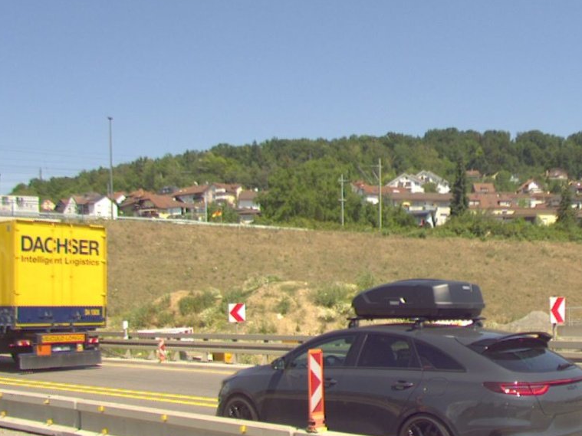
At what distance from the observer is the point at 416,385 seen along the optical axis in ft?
21.6

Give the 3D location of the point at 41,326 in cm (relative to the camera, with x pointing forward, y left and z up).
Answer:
(2091, 636, -280)

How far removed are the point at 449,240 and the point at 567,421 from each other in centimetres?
6555

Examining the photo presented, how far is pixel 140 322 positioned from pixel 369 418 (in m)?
36.4

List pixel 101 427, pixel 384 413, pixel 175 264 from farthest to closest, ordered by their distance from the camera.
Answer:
pixel 175 264, pixel 101 427, pixel 384 413

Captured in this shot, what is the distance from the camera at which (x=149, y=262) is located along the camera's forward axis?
5810cm

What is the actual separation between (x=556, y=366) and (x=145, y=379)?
1445 cm

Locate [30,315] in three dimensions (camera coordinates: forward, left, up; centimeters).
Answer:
(2072, 657, -249)

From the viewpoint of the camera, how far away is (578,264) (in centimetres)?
6776

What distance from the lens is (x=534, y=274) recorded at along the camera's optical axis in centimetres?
6518

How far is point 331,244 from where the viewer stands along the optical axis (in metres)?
65.9

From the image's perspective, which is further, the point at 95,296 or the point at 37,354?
the point at 37,354

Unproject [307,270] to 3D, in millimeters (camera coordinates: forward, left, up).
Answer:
(60635, -1415, -4060)

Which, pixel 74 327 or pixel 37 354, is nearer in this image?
pixel 74 327

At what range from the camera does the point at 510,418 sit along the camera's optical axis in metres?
5.86

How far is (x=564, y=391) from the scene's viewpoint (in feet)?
19.2

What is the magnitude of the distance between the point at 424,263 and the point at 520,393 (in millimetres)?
59762

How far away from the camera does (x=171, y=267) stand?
57.8 m

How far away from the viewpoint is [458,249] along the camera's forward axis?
6845 cm

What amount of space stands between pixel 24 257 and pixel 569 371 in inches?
682

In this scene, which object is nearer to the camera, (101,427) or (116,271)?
(101,427)

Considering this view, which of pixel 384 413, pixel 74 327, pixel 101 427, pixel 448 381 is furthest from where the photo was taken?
pixel 74 327

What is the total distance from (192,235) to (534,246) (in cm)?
3183
